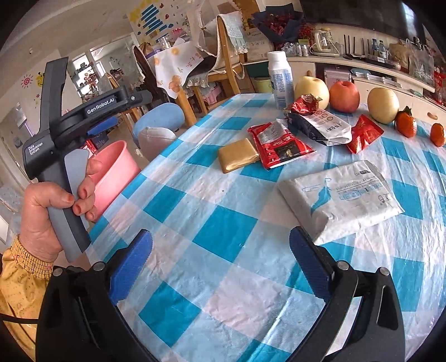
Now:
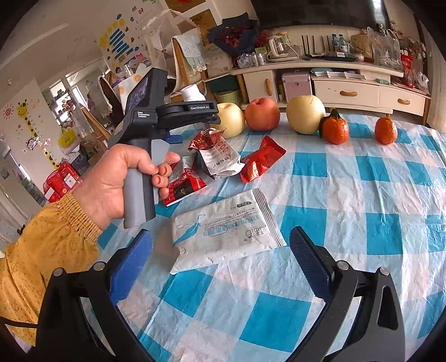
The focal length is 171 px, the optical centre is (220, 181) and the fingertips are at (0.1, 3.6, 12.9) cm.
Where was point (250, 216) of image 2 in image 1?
[375, 183]
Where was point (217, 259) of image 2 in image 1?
[365, 223]
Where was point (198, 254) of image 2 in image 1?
[348, 218]
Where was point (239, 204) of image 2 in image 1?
[361, 171]
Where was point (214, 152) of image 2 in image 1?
[316, 119]
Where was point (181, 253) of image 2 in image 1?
[331, 219]
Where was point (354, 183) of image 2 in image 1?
[427, 170]
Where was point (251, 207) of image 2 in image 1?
[372, 175]
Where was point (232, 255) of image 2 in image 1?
[376, 219]
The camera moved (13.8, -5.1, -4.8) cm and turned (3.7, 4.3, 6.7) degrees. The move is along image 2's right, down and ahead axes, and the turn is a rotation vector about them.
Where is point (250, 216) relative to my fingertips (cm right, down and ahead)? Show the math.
Same point in image 1: (375, 183)
Lens distortion: too large to triangulate
Depth ≈ 20.3 cm
Right of the camera = (x − centre x) × depth / focal length = (250 − 220) × 20.3 / 171 = 3.6 cm
Down from the camera = (y − centre y) × depth / focal length = (216 − 181) × 20.3 / 171 = 4.2 cm
From the fingertips = (right, down, depth) − fingertips = (3.6, 4.2, 20.3) − (0.1, 3.6, 12.9) = (3.5, 0.6, 7.4) cm
Between the fingers? no
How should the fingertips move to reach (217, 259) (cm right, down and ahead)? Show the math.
Same point in image 1: (365, 223)
Lens distortion: too large to triangulate
Depth ≈ 17.4 cm
Right of the camera ≈ -0.4 cm
Down from the camera ≈ 8.5 cm
From the fingertips = (right, down, depth) − fingertips = (-0.4, 8.5, 17.4) − (0.1, 3.6, 12.9) = (-0.5, 4.9, 4.5) cm
Between the fingers? no
